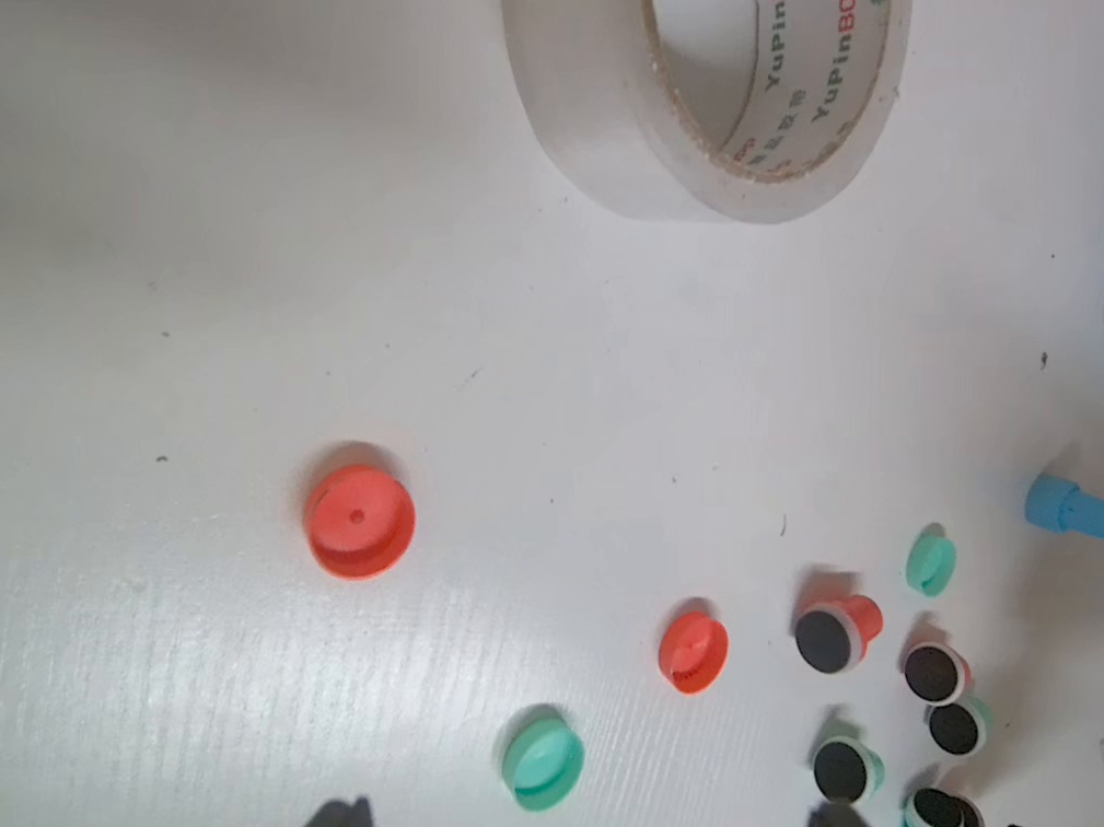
(1) Reading the scene right to left like a line of text, which comes first, the tape roll at (808, 65) or the red round cap at (363, 516)?
Solution: the tape roll
(2) After mirroring the image horizontally, which of the two has the larger x coordinate, the red round cap at (363, 516) or the tape roll at (808, 65)?
Solution: the red round cap
